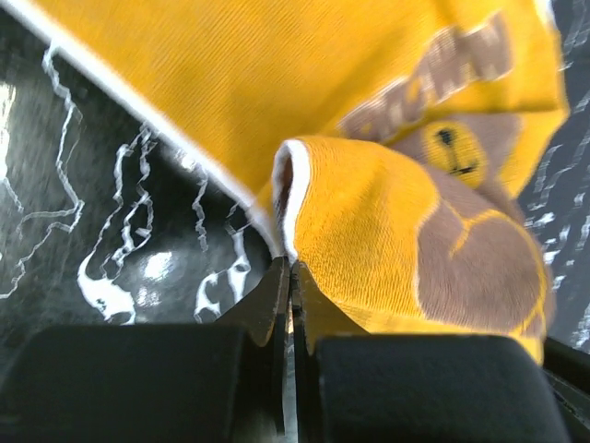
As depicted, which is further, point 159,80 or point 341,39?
point 341,39

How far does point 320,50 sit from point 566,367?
0.684ft

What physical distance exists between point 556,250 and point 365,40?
0.290 metres

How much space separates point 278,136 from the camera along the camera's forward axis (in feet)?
0.573

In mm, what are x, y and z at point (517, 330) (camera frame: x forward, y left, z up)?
(171, -106, -51)

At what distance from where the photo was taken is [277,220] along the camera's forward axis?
17.2cm

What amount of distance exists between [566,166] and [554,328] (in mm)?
193

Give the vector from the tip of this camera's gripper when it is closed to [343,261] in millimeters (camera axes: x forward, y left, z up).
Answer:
(3, -22, 4)

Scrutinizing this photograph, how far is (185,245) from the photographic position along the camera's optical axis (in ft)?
0.565

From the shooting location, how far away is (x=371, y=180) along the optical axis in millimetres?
156

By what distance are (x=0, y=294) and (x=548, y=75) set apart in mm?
324

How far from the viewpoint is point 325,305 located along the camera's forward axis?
95mm

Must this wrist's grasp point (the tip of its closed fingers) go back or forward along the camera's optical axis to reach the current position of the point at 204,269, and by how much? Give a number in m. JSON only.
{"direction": "forward", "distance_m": 0.031}

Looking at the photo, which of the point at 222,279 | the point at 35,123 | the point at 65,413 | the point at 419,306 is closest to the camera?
the point at 65,413

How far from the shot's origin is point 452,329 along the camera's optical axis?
0.161 m

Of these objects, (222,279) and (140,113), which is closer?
(140,113)

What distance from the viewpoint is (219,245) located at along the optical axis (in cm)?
18.0

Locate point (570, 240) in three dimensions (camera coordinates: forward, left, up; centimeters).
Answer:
(34.4, -26.5, -1.5)

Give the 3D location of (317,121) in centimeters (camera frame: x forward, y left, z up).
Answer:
(18.1, -1.1, 5.2)

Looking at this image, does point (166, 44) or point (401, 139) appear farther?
point (401, 139)

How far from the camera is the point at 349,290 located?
15.3cm

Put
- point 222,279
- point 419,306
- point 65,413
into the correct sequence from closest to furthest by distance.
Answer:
point 65,413 < point 419,306 < point 222,279

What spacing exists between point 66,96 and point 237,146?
0.225 feet

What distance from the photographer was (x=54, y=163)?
0.453 feet

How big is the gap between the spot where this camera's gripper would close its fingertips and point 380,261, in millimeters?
39

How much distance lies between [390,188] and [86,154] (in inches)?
5.01

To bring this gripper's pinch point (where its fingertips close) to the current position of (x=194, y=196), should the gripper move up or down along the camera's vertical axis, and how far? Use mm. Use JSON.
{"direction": "up", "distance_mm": 33}
